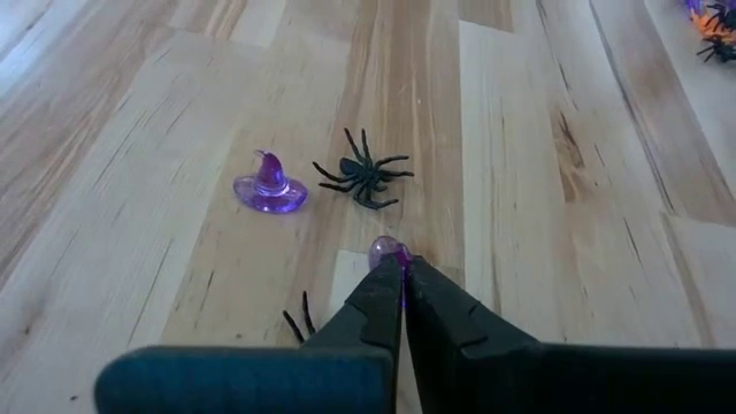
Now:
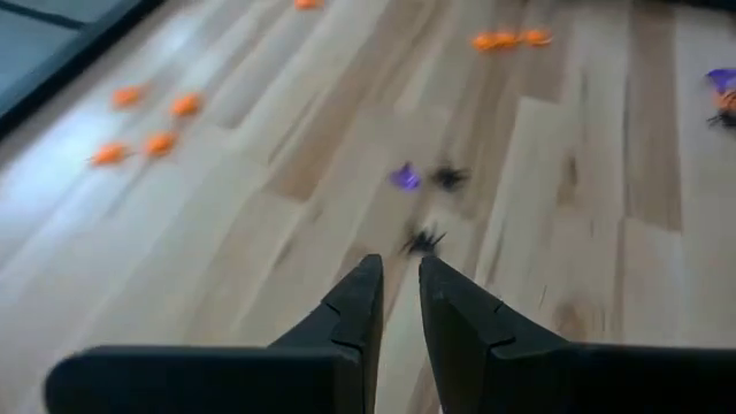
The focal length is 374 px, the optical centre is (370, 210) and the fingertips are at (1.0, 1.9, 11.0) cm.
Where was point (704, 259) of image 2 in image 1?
out of view
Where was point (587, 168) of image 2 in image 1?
[587, 135]
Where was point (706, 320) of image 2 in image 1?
out of view
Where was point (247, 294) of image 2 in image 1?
out of view
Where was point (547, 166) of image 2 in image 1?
[533, 132]
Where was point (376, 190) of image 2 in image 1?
[208, 217]
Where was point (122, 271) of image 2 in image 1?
out of view
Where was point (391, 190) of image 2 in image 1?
[246, 217]
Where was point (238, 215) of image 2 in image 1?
out of view
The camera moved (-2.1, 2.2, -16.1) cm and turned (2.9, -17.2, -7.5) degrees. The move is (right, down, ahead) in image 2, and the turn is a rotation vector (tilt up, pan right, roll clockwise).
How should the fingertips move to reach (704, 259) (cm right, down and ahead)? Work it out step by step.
In image 1: out of view, so can't triangulate
Estimated depth ≈ 25.6 cm
Right of the camera ≈ 23.2 cm
Down from the camera ≈ 3.4 cm
Offset = (right, down, depth) − fingertips = (23.2, 3.4, 25.6) − (1.0, 1.9, 11.0) = (22.2, 1.5, 14.6) cm
Between the fingers? no
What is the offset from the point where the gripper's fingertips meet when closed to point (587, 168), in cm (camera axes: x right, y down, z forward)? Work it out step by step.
In image 1: (587, 135)
Lens distortion: small
With the camera's turn undone = (587, 135) rotated by (-2.9, 17.2, 7.5) degrees = (782, 182)
Parallax in x = 782 − 587 = 195 px
Pixels from centre = 782 − 370 = 412 px
Depth = (focal length × move right − pixels from centre × move ahead) ÷ parallax = (374 × (-2.1) − 412 × (-16.1)) ÷ 195 = (-785.4 − (-6633.2)) ÷ 195 = 5847.8 ÷ 195 = 30.0 cm
Right of the camera ≈ 17.6 cm
Down from the camera ≈ -3.4 cm
Offset = (right, down, depth) − fingertips = (17.6, -3.4, 30.0) − (1.0, 1.9, 11.0) = (16.6, -5.3, 19.0) cm
Between the fingers? no
